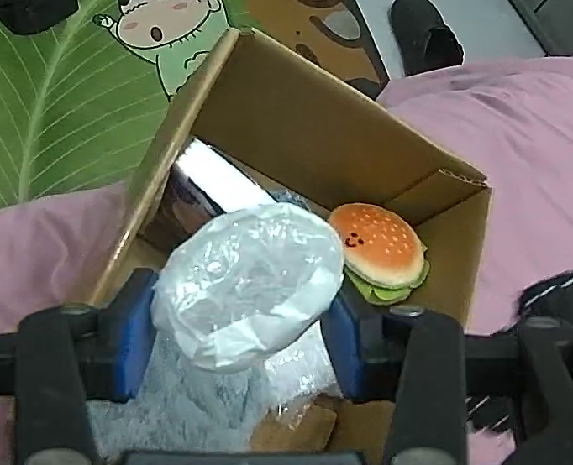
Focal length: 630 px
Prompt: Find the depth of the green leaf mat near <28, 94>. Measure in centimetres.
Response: approximately 82.9 centimetres

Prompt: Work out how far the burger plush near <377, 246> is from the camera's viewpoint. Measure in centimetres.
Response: approximately 31.7 centimetres

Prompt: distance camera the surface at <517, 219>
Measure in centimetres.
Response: approximately 43.2 centimetres

